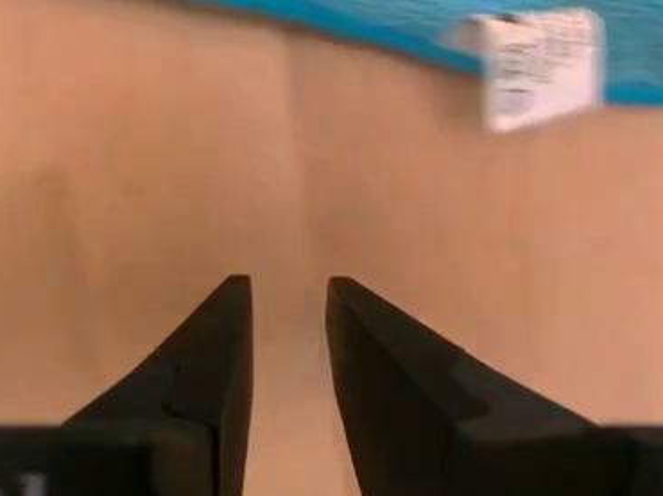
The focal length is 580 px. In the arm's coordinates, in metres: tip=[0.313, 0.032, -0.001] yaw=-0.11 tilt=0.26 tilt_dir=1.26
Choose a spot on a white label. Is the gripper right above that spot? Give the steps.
White label: at (538, 65)
Going straight down, the gripper lands at: (294, 291)
Gap right in the image ≈ 0.043 m
Gap up in the image ≈ 0.045 m
Image right, in the arm's axes = (cos(yaw), sin(yaw)) = (cos(-0.11), sin(-0.11)) = (0.994, -0.110)
Image up, in the arm's axes = (-sin(yaw), cos(yaw)) = (0.110, 0.994)
Move = gap right × image right + gap up × image up = 0.043 × (0.994, -0.110) + 0.045 × (0.110, 0.994) = (0.048, 0.040) m
Target = tip + move = (0.313, 0.032) + (0.048, 0.040) = (0.361, 0.072) m
Distance to move = √(0.048² + 0.040²) = 0.062 m
Lined up (within 0.02 m)? 0.062 ≥ 0.02, so no
